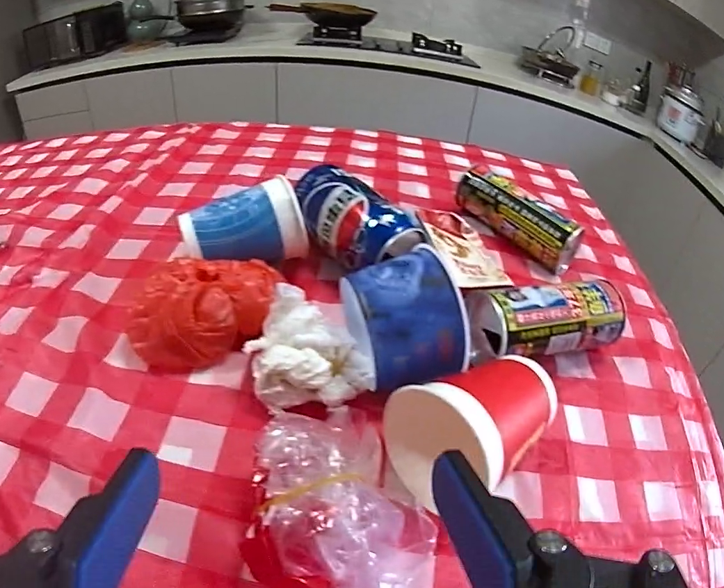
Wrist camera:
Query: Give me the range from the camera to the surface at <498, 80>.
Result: 144.7 centimeters
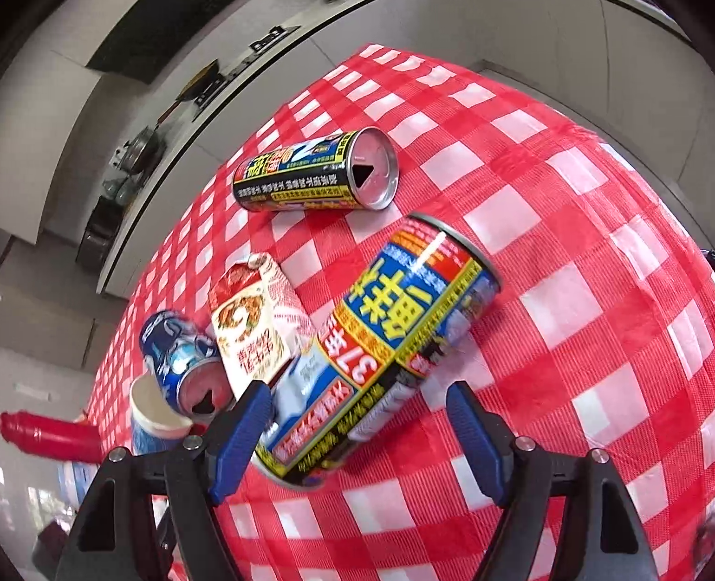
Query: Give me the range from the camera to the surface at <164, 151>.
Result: 127.4 centimeters
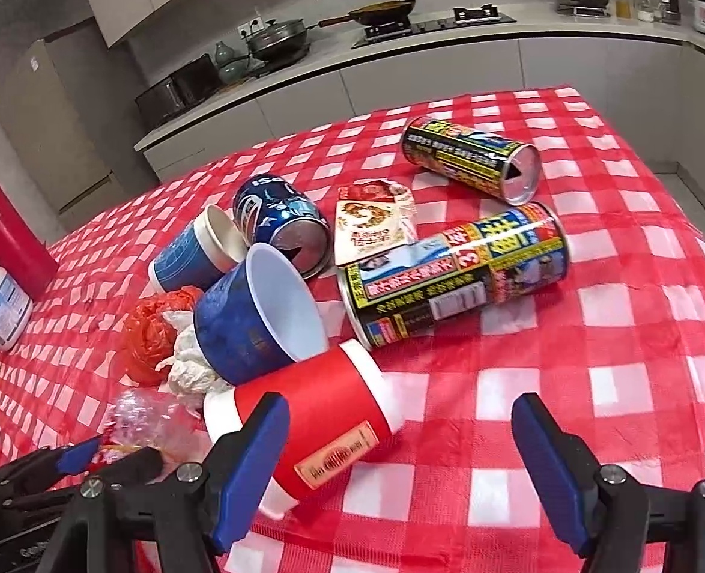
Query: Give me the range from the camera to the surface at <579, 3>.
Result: 109.7 centimeters
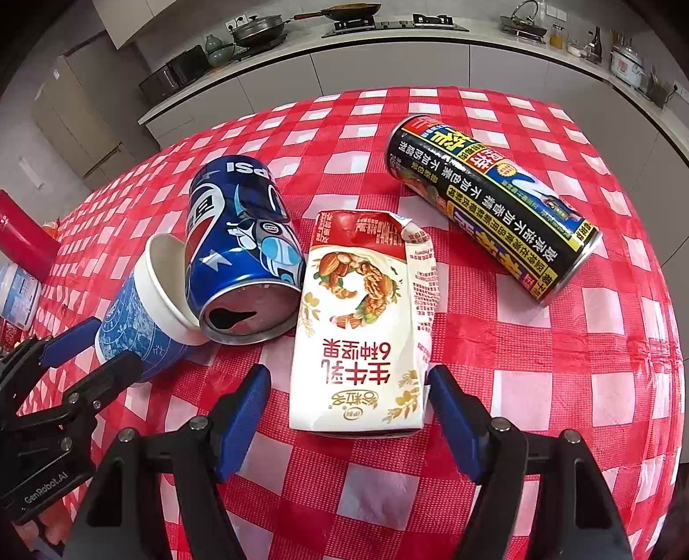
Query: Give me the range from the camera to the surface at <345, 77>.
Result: 107.6 centimeters
